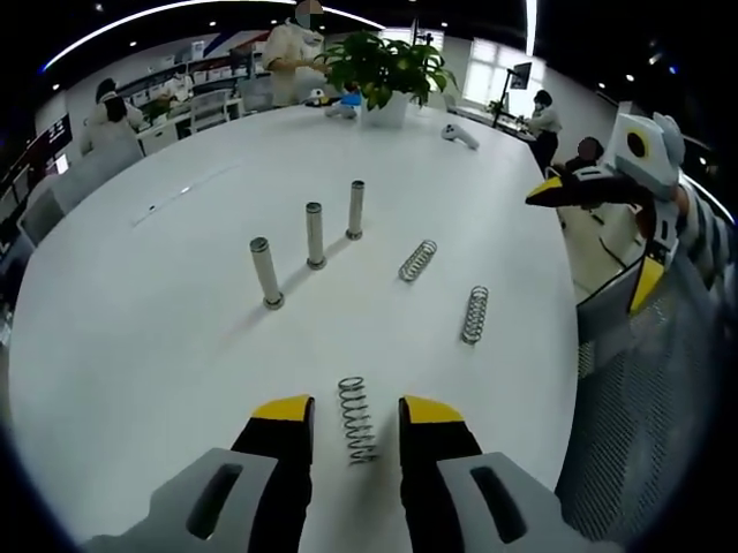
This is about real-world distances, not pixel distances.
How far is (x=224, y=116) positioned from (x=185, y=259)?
10.060 feet

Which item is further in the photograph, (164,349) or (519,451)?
(164,349)

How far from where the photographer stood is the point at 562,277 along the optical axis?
0.782 feet

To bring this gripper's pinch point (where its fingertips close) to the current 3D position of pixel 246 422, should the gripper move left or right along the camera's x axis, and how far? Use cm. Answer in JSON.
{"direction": "left", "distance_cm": 7.5}

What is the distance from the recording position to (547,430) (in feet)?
0.393

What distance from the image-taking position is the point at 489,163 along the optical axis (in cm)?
52.2

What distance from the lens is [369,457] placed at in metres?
0.114

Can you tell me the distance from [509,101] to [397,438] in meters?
3.332

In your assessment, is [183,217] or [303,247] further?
[183,217]

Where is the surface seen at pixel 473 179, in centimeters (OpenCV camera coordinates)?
(21.5, -20.9, 40.4)

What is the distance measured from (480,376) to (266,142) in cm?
61.2

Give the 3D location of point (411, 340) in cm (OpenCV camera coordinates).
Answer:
(3.5, 3.9, 17.0)

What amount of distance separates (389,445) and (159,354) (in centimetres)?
18.0

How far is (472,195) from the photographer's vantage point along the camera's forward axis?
34.8 cm

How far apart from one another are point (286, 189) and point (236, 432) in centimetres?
29.6

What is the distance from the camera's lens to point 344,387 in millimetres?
143

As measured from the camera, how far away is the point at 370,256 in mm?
225

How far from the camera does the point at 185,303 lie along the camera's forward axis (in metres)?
0.170

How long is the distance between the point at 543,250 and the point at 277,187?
39.0cm

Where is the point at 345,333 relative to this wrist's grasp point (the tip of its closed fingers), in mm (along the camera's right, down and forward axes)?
(-16, -25, 54)

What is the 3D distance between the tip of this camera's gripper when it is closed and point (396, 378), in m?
0.039

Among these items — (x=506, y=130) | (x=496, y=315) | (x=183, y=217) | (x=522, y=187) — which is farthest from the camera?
(x=506, y=130)

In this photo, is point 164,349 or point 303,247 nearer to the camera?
point 164,349

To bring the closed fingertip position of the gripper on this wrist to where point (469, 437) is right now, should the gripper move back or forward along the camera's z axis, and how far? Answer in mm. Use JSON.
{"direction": "back", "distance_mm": 46}

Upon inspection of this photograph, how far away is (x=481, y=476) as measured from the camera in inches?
1.99

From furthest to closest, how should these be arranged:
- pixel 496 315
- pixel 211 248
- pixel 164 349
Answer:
pixel 211 248 > pixel 496 315 > pixel 164 349

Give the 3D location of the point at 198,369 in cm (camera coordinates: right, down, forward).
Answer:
(-11.6, 5.8, 13.7)
